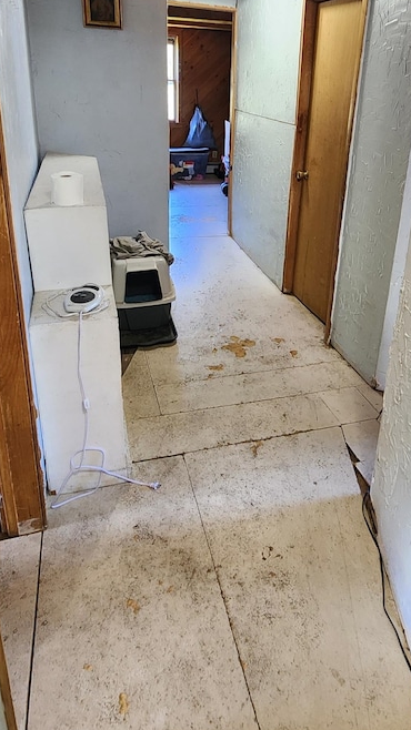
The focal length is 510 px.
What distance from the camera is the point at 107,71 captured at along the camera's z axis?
2.87 metres

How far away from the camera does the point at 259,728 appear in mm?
1427

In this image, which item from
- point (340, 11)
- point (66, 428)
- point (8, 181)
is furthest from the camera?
point (340, 11)

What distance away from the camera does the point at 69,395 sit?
1.93 m

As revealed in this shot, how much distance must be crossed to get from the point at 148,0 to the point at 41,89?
2.72ft

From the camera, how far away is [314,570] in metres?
1.78

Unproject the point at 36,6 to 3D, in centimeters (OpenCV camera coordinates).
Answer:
(-96, -203, 264)

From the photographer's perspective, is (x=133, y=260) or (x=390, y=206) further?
(x=133, y=260)

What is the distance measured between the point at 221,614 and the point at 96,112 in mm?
2733

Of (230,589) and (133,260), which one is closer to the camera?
(230,589)

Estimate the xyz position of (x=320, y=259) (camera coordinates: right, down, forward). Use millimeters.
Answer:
(732, -685, 3085)

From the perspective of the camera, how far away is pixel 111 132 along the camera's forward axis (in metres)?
3.06

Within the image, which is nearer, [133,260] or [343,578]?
[343,578]

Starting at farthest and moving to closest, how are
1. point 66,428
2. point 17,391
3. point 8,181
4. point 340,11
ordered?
point 340,11 → point 66,428 → point 17,391 → point 8,181

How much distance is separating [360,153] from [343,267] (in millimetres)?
636

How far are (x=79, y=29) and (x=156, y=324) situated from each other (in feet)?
5.85

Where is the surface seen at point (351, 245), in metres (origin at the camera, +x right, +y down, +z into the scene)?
(0.79, -0.65, 2.59)

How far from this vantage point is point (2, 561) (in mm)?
1870

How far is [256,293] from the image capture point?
11.9 feet

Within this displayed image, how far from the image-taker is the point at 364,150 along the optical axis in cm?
230

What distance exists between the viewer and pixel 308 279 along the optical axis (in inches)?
130

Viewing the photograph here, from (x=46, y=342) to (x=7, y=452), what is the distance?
366mm

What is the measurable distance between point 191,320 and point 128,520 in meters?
1.57
